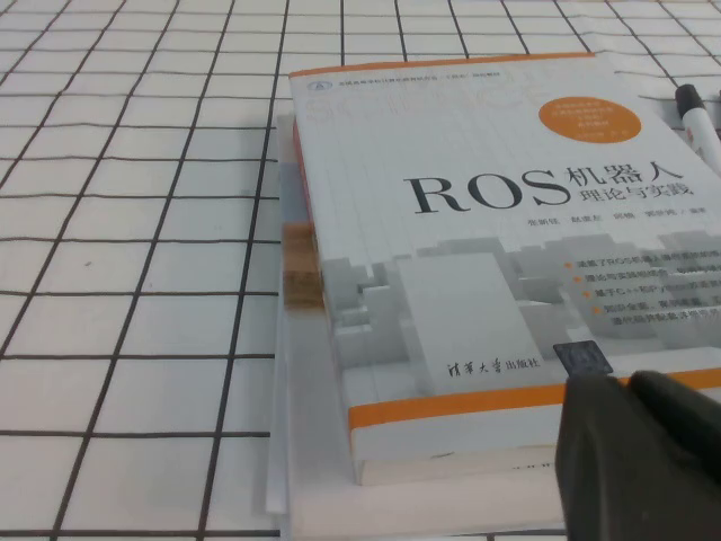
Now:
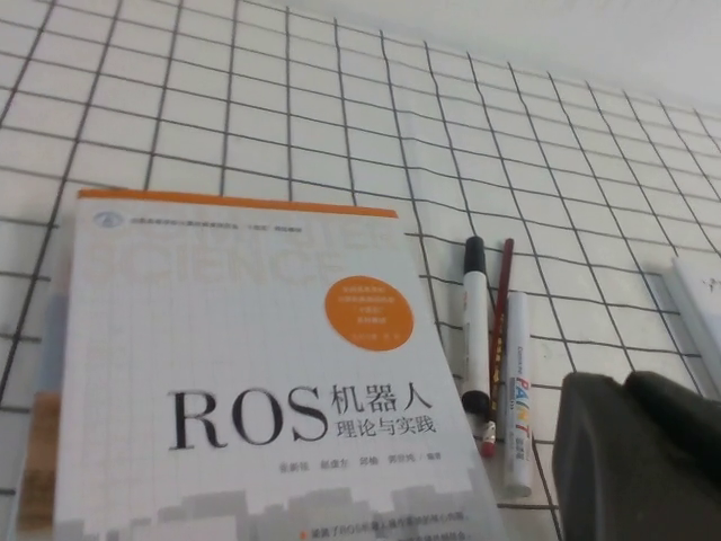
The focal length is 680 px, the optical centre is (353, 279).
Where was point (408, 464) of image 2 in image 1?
[669, 217]
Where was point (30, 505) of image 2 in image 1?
[294, 293]
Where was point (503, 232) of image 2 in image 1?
[713, 87]
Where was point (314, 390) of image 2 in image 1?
[548, 172]
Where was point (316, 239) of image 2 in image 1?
[516, 78]
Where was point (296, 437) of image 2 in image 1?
[539, 203]
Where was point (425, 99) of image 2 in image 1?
[595, 10]
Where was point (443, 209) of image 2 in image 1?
[641, 76]
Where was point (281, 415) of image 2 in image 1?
[518, 189]
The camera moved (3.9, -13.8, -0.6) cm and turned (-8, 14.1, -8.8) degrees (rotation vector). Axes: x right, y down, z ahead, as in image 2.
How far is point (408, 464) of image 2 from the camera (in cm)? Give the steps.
Same point in image 1: (669, 217)
Lens distortion: small
Corrected for the turn = (669, 217) rotated by (8, -14.1, 8.8) degrees = (499, 162)
Shift in y = 162 - 464 = -302 px
Pixels from centre = 162 - 279 = -117 px
Depth = (focal length * move down - pixels from centre * move ahead) / shift = (680 * (-13.8) - (-117) * (-0.6)) / (-302) = (-9384 - 70.2) / (-302) = -9454.2 / (-302) = 31.3 cm
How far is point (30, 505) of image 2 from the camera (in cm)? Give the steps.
Same point in image 1: (294, 293)
Lens distortion: small
Corrected for the turn = (294, 293) rotated by (8, -14.1, 8.8) degrees = (123, 172)
Shift in y = 172 - 505 = -333 px
Pixels from centre = 172 - 279 = -107 px
Depth = (focal length * move down - pixels from centre * move ahead) / shift = (680 * (-13.8) - (-107) * (-0.6)) / (-333) = (-9384 - 64.2) / (-333) = -9448.2 / (-333) = 28.4 cm
